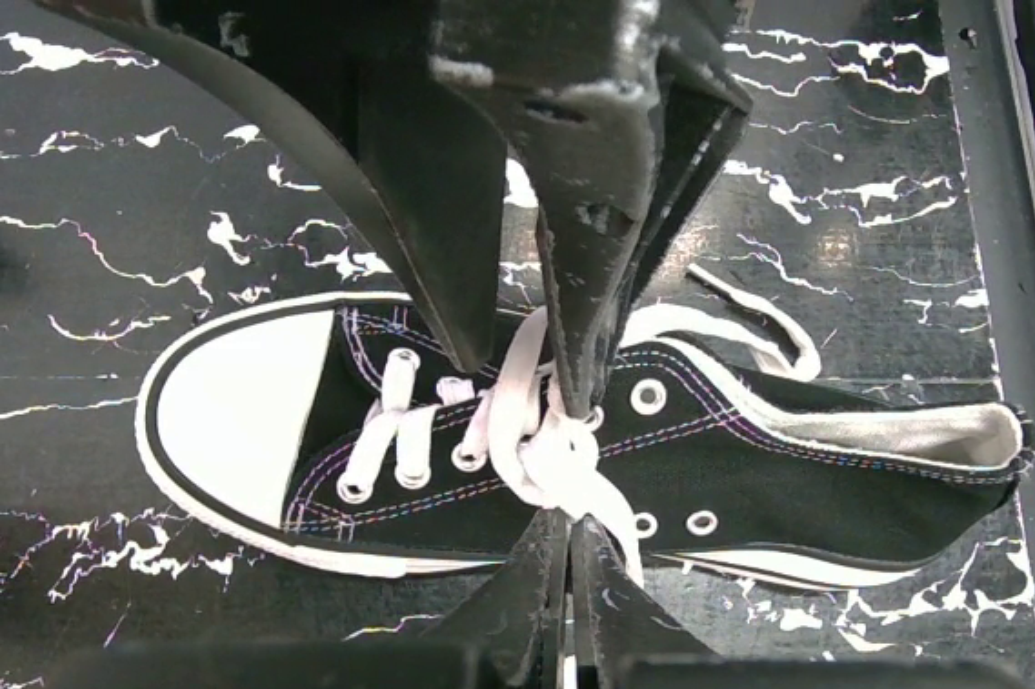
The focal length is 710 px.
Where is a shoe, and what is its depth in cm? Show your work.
Pixel: (310, 426)
Edge pixels: (137, 412), (1033, 435)
Apparent span = sqrt((1033 - 137)^2 + (435 - 412)^2) = 896 px
Actual span ≈ 24.3 cm
Distance = focal length * actual span / apparent span = 710 * 24.3 / 896 = 19.3 cm
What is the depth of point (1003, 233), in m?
0.288
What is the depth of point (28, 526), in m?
0.228
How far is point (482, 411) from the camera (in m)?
0.189
